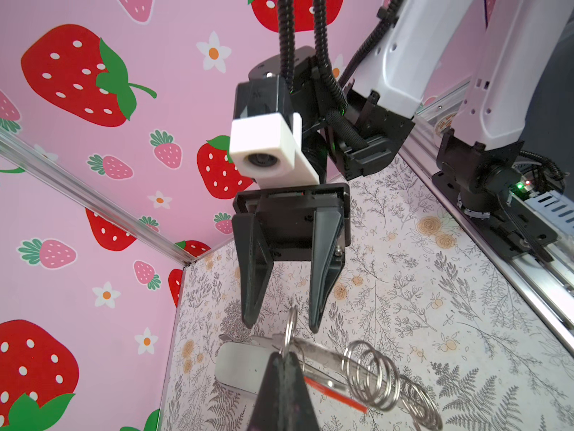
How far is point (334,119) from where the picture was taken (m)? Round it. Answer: 0.23 metres.
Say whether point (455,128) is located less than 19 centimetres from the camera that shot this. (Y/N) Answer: N.
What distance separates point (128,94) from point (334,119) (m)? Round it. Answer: 0.49 metres.
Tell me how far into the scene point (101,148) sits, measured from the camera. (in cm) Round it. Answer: 57 centimetres.
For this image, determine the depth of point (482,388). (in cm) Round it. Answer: 30 centimetres.
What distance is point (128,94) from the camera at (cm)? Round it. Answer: 51 centimetres.
